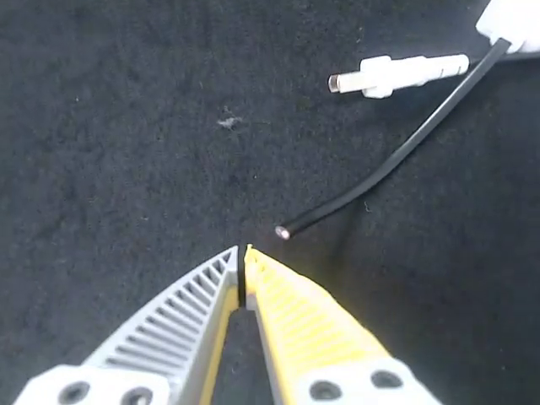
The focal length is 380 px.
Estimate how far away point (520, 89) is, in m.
0.157
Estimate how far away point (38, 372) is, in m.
0.146
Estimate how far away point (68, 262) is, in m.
0.155
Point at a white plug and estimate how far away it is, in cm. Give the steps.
Position in the image: (381, 75)
Edges: (329, 86), (469, 60)
Size in the image = sqrt((469 - 329)**2 + (86 - 60)**2) = 142 px
Real size ~ 5.4 cm
Depth = focal length * real size / size in the image = 380 * 5.4 / 142 = 14.5 cm
